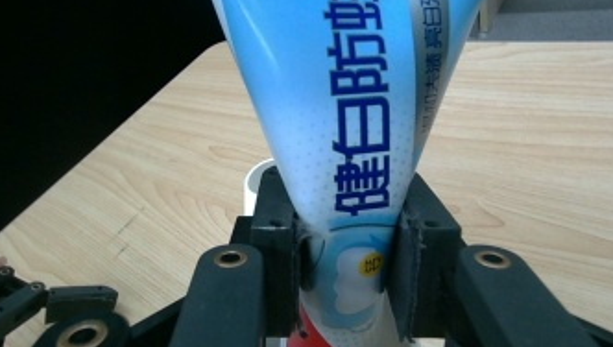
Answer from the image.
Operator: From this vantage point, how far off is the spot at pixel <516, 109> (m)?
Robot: 0.285 m
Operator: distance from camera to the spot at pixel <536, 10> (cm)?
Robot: 137.4 cm
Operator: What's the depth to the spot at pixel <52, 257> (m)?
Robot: 0.333 m
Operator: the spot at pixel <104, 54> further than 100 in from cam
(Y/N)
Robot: N
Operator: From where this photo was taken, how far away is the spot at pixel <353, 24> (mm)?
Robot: 64 mm
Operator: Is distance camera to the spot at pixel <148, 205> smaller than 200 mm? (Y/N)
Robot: N
